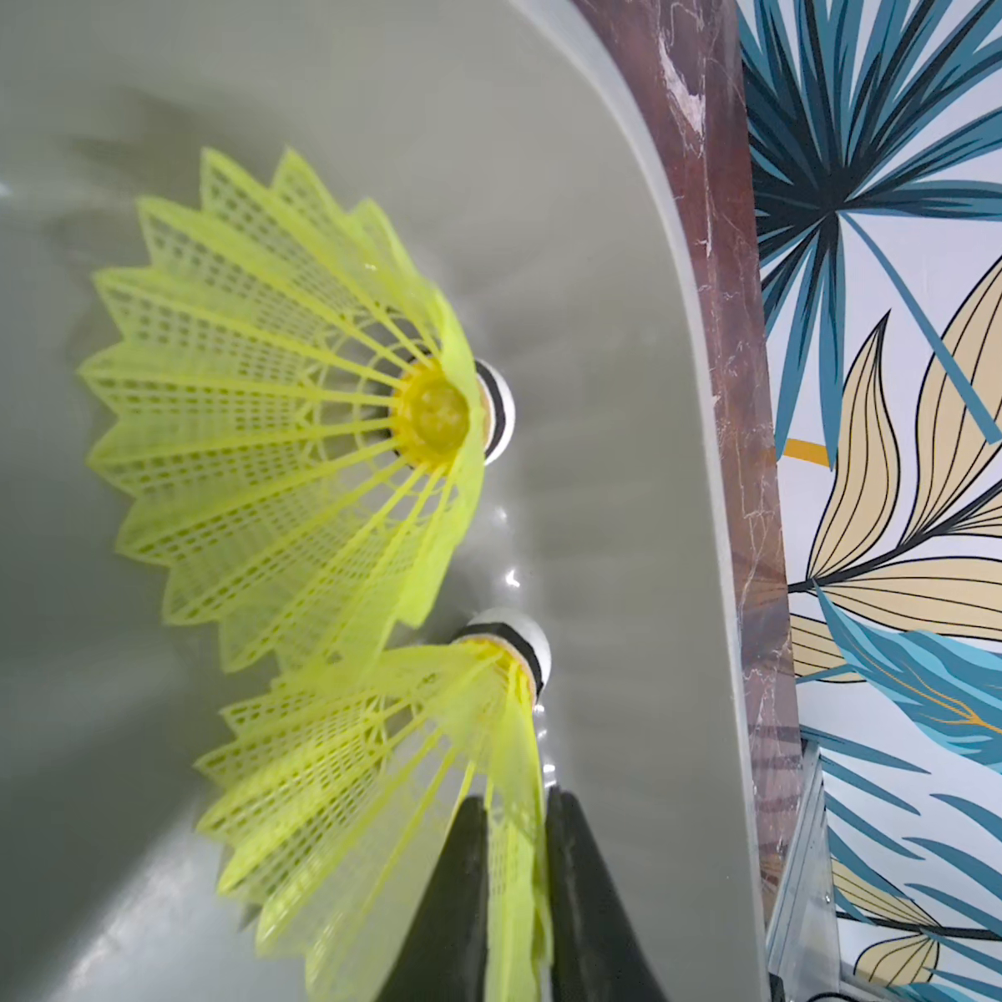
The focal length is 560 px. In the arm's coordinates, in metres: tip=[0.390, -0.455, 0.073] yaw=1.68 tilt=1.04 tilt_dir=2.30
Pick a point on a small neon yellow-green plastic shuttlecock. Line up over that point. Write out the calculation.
Small neon yellow-green plastic shuttlecock: at (348, 770)
Going straight down, the gripper lands at: (362, 761)
Error right in the image ≈ -0.002 m
Error up in the image ≈ -0.001 m
Image right, in the arm's axes = (cos(yaw), sin(yaw)) = (cos(1.68), sin(1.68)) = (-0.109, 0.994)
Image up, in the arm's axes = (-sin(yaw), cos(yaw)) = (-0.994, -0.109)
Move = error right * image right + error up * image up = -0.002 * (-0.109, 0.994) + (-0.001) * (-0.994, -0.109) = (0.001, -0.002) m
Goal = tip + move = (0.390, -0.455) + (0.001, -0.002) = (0.391, -0.457) m
Length of the move = sqrt(0.001^2 + (-0.002)^2) = 0.002 m
Lined up to begin with (within 0.02 m)? 0.002 < 0.02, so yes
